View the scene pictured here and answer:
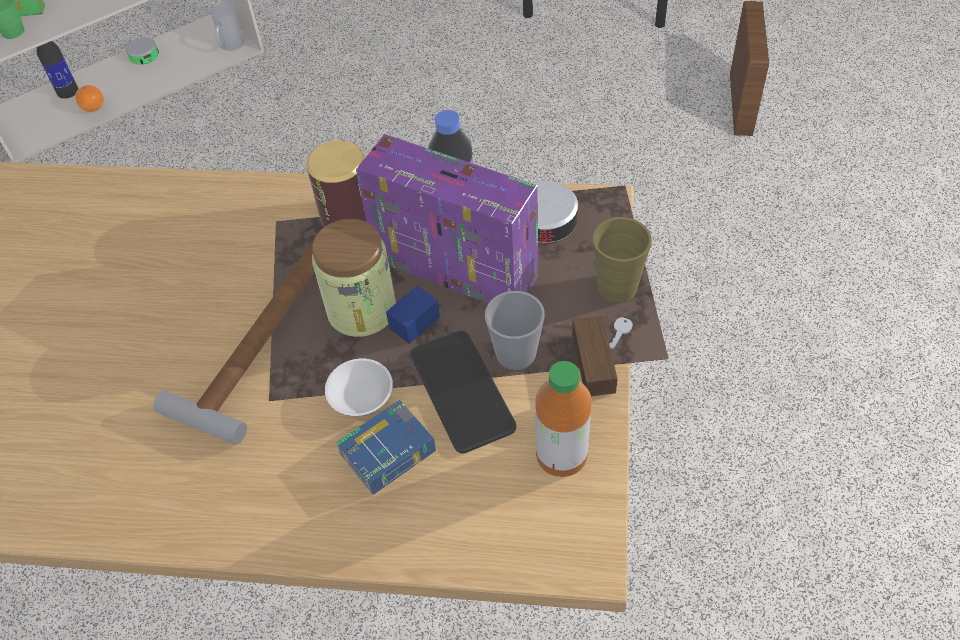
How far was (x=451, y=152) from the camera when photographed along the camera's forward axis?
124.0cm

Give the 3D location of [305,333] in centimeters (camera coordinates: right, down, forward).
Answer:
(-21.5, 1.7, 123.4)

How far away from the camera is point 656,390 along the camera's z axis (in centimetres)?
213.4

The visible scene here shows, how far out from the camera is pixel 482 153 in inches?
101.80

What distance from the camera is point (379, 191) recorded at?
1.176 m

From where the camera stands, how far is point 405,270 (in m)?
1.280

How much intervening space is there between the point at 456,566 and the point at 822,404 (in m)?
1.286

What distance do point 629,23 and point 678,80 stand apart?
0.276 meters

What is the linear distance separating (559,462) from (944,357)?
140.8 cm

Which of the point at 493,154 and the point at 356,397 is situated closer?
the point at 356,397

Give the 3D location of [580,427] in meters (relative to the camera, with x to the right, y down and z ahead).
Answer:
(0.103, 0.110, 1.025)

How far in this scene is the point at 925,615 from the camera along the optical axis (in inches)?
71.70

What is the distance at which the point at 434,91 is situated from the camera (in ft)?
8.982

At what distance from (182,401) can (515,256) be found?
1.369ft

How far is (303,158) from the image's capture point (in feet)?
8.555

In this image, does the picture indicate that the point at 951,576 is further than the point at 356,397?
Yes

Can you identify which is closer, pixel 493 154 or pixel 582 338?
pixel 582 338
